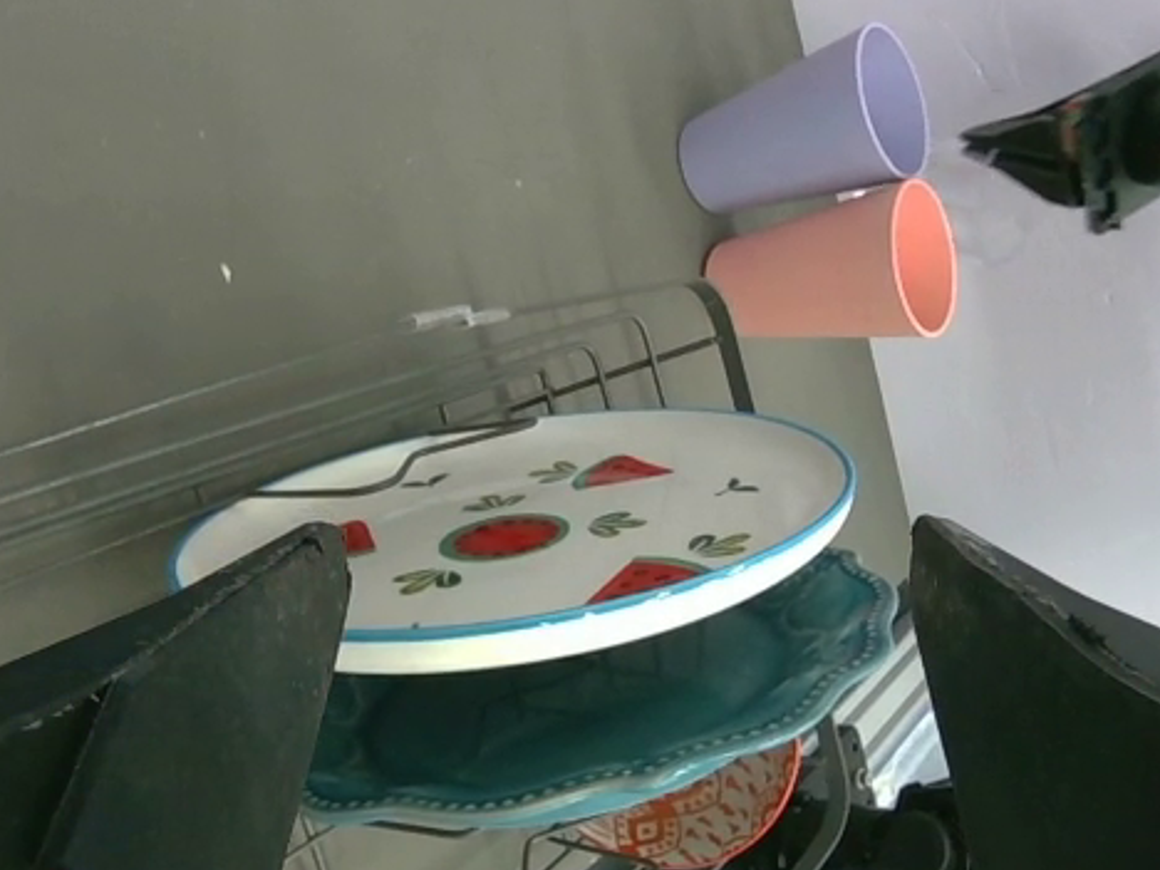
Question: Planning a pinch grasp on the pink cup: how wide is it in m? A rough figure will do. Answer in JSON.
Answer: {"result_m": 0.07}

Question: Tell me which of the white plate near [551, 539] and the pink cup sits nearer to the lens. Answer in JSON.
Answer: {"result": "white plate"}

Question: How long is the pink cup, measured along its longest visible side in m? A rough figure will do. Answer in JSON.
Answer: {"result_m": 0.13}

